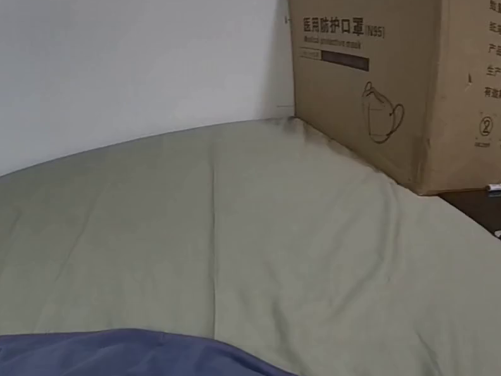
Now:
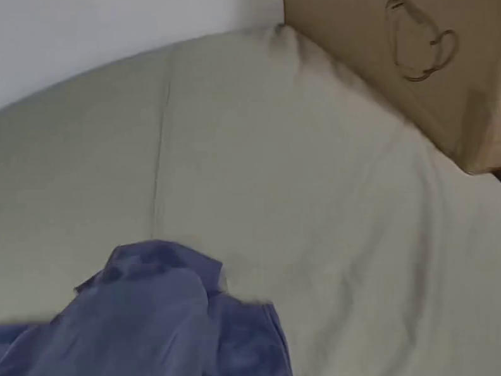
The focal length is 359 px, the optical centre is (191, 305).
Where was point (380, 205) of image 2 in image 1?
[357, 207]
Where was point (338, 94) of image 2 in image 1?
[331, 157]
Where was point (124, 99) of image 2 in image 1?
[182, 154]
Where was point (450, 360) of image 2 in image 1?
[408, 270]
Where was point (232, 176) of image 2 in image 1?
[263, 193]
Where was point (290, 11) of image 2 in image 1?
[298, 107]
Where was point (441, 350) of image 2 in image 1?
[402, 266]
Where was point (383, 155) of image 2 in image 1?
[359, 186]
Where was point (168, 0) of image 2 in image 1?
[212, 92]
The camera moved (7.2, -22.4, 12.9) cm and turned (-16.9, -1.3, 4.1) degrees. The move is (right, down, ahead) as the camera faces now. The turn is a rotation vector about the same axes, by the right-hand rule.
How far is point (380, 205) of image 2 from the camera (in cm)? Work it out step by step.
Same point in image 1: (357, 207)
Lens distortion: too large to triangulate
Depth ~ 32.6 cm
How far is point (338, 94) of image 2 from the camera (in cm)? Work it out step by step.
Same point in image 1: (331, 157)
Lens distortion: too large to triangulate
Depth ~ 44.4 cm
